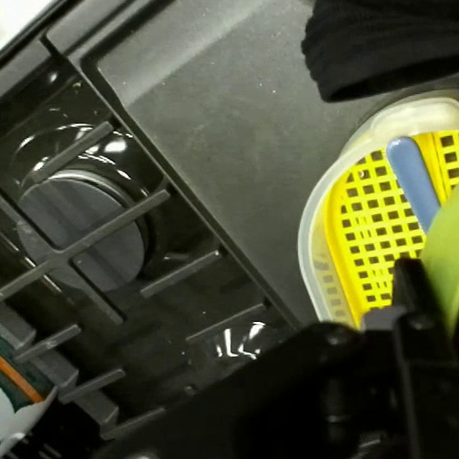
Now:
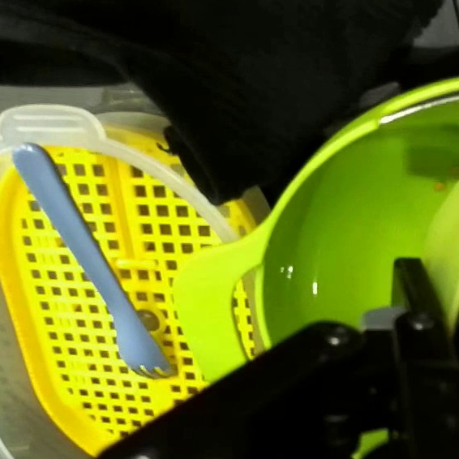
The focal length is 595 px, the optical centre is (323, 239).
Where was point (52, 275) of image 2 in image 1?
[369, 247]
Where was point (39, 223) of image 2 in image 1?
[357, 206]
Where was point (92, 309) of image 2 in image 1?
hidden
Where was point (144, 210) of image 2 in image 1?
[452, 173]
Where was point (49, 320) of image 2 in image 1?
[367, 286]
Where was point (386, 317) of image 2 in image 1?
on the gripper
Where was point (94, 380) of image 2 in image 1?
hidden
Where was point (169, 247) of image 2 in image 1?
out of view
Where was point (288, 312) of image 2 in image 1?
out of view
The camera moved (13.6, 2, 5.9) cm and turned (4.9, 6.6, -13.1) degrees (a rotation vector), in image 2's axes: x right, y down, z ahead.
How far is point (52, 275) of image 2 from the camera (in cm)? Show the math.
In image 1: (369, 247)
Lens distortion: small
With the camera's turn undone = (369, 247) rotated by (-4.9, -6.6, 13.1) degrees = (292, 300)
Shift in x = 292 − 52 = 240 px
Pixels from centre = 292 − 323 = -31 px
Depth = (focal length × move right − pixels from centre × move ahead) ÷ shift = (595 × 13.6 − (-31) × 5.9) ÷ 240 = (8092 − (-182.9)) ÷ 240 = 8274.9 ÷ 240 = 34.5 cm
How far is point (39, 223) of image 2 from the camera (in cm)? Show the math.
In image 1: (357, 206)
Lens distortion: small
With the camera's turn undone = (357, 206) rotated by (-4.9, -6.6, 13.1) degrees = (290, 257)
Shift in x = 290 − 39 = 251 px
Pixels from centre = 290 − 323 = -33 px
Depth = (focal length × move right − pixels from centre × move ahead) ÷ shift = (595 × 13.6 − (-33) × 5.9) ÷ 251 = (8092 − (-194.7)) ÷ 251 = 8286.7 ÷ 251 = 33.0 cm
